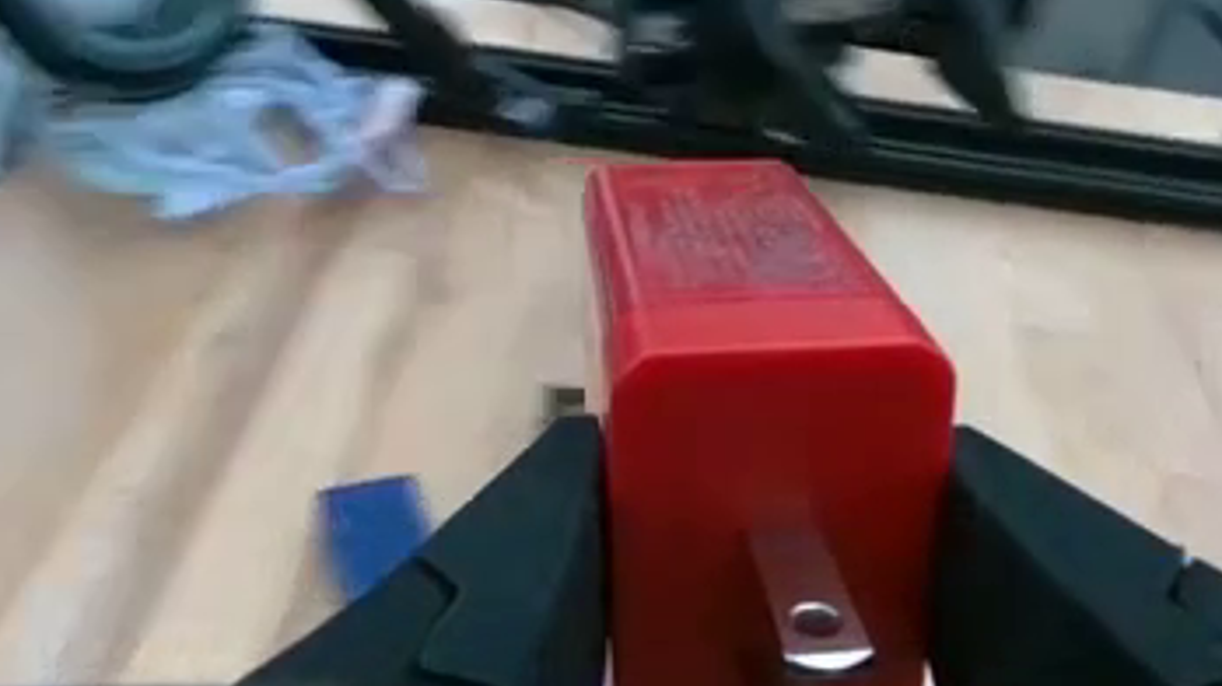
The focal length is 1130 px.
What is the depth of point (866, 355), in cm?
8.7
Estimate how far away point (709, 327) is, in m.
0.091
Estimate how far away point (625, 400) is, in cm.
8.7
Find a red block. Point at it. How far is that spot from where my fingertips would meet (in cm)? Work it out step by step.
Where the fingertips would meet: pixel (753, 456), depth: about 10.9 cm
Red block: pixel (775, 369), depth: about 8.7 cm
Ahead = object depth - fingertip depth = 8.7 - 10.9 = -2.2 cm
Right of the fingertips: about 0.0 cm
Down from the fingertips: about -1.0 cm
Straight-line distance = sqrt(ahead^2 + right^2 + down^2) = sqrt((-2.2)^2 + 0.0^2 + (-1.0)^2) = 2.4 cm
